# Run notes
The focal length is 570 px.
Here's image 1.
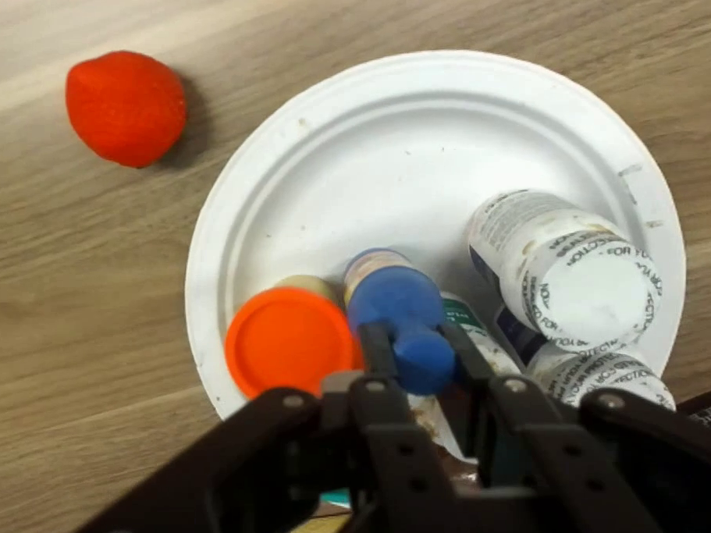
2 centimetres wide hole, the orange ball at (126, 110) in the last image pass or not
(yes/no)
no
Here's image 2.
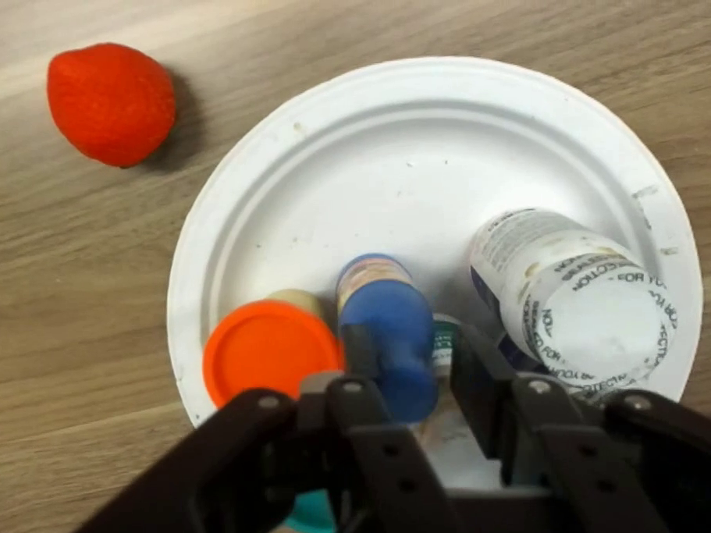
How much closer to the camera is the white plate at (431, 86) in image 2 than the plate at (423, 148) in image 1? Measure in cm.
4.0 centimetres
